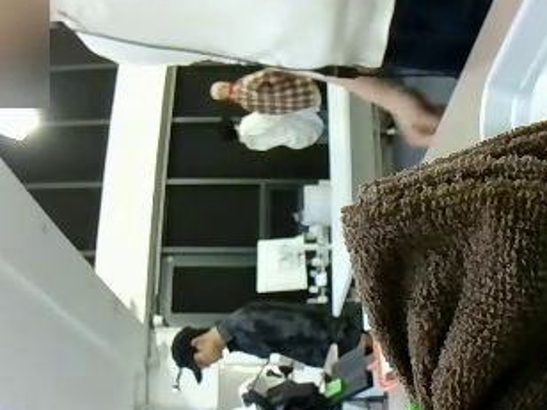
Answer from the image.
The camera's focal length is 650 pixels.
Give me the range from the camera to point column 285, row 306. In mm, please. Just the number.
2831

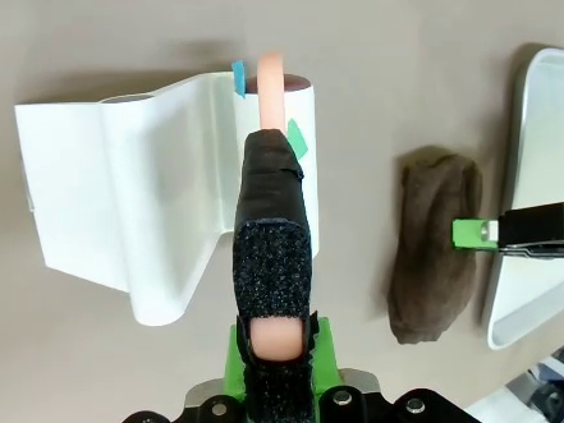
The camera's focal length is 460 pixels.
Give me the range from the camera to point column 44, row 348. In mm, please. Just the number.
283

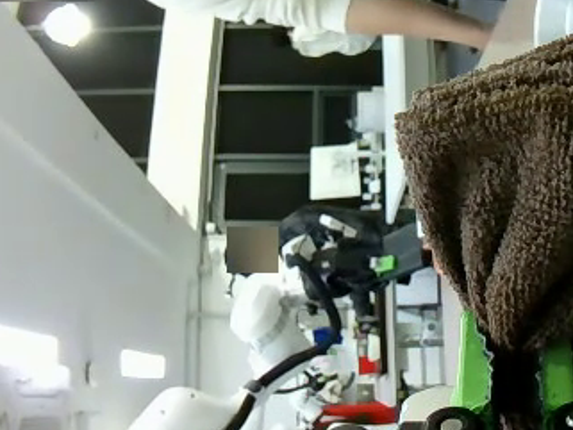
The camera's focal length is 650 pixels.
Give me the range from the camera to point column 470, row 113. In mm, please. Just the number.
107

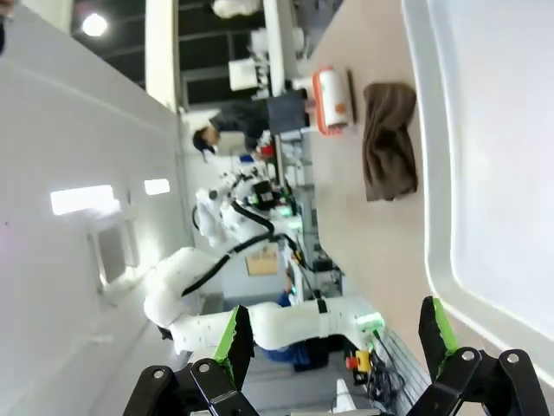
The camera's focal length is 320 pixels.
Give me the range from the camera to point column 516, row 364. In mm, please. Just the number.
64

